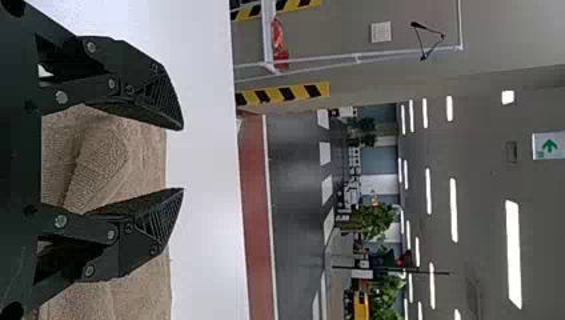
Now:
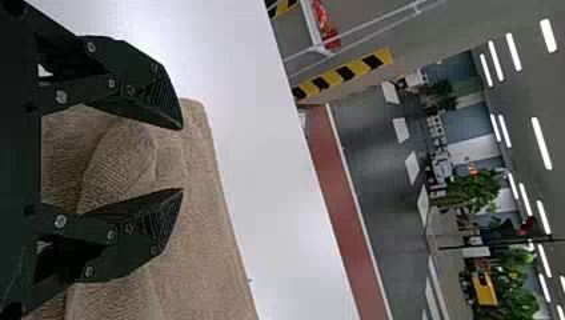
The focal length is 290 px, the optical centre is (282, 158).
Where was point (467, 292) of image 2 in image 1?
[347, 308]
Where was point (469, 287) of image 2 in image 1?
[350, 304]
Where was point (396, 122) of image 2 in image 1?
[322, 145]
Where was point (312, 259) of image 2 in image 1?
[222, 260]
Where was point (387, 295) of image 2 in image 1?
[278, 303]
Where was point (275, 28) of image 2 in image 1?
[232, 31]
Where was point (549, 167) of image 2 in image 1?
[429, 212]
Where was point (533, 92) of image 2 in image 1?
[431, 148]
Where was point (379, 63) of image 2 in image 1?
[317, 94]
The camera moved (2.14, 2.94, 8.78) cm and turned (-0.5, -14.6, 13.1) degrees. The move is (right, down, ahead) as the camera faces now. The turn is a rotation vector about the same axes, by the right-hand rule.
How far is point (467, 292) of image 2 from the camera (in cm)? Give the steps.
Match in image 1: (347, 308)
Lens distortion: small
Without the rotation = (347, 308) rotated by (0.5, 14.6, -13.1) degrees = (468, 292)
Disparity in x = 468 - 467 = 1 px, too small to triangulate
Estimated depth ≈ 796.3 cm
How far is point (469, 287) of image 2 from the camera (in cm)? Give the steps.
Match in image 1: (350, 304)
Lens distortion: small
Without the rotation = (350, 304) rotated by (0.5, 14.6, -13.1) degrees = (470, 287)
Disparity in x = 470 - 469 = 1 px, too small to triangulate
Estimated depth ≈ 792.0 cm
